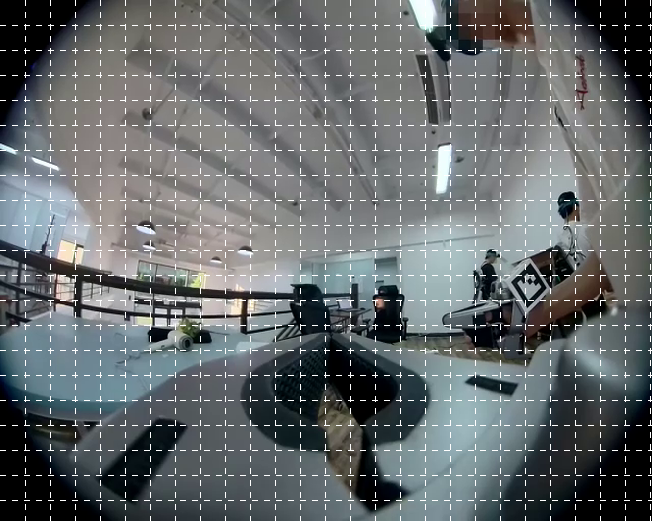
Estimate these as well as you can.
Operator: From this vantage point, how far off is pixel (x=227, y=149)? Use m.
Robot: ~2.5m
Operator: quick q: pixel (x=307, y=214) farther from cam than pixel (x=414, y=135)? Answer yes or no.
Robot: yes
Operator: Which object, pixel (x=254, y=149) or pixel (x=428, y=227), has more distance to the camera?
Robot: pixel (x=428, y=227)
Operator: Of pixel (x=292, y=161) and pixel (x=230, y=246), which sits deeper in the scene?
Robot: pixel (x=230, y=246)
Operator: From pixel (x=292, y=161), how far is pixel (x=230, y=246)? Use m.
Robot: ~6.0m
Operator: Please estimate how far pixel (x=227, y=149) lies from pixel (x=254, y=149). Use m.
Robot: ~0.6m
